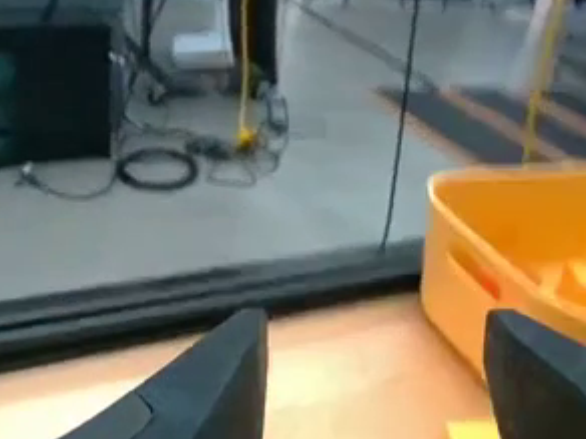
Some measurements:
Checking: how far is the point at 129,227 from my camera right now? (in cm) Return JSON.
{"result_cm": 212.0}
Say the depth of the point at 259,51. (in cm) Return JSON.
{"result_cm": 322.2}
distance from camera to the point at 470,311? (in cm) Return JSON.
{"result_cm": 34.5}
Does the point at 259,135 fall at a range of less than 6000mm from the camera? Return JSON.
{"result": true}
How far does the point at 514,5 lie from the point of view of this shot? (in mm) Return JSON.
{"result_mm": 5713}
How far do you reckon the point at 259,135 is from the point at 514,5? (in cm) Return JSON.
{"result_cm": 377.0}
